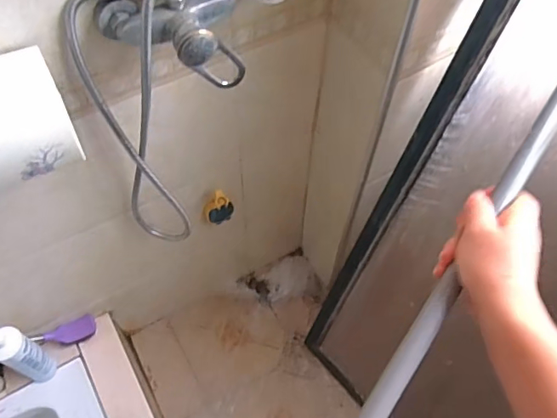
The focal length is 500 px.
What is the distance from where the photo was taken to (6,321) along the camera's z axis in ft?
3.843

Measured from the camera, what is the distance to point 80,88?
737 millimetres

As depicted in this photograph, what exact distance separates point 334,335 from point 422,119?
2.328 ft

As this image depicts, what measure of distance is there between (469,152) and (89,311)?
3.404 ft

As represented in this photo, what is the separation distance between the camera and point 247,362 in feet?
4.903

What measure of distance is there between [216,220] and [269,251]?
0.453 metres

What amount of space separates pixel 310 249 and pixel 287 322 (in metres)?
0.247

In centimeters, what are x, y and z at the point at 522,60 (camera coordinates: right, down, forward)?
(35.0, -21.4, 75.1)

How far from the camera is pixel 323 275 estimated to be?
1.621 meters

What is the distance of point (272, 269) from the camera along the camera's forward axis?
1.673 metres

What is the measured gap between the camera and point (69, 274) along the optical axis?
1.225 metres

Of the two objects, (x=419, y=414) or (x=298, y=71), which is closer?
(x=298, y=71)

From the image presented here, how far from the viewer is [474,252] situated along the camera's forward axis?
1.282ft

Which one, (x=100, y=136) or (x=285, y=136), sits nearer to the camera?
(x=100, y=136)

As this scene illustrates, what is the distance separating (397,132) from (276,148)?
1.041 ft

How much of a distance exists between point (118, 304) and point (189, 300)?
0.227m

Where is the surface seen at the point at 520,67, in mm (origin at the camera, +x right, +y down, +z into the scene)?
(351, -205, 757)

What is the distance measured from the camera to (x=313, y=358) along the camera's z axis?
147.4cm

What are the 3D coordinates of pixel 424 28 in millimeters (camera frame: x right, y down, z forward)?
(220, -274, 780)

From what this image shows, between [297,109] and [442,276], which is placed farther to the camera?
[297,109]

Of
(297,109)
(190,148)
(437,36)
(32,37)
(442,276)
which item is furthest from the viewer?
(297,109)

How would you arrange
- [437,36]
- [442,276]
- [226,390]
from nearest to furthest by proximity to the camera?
[442,276] → [437,36] → [226,390]

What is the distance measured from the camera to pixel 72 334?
129.0cm
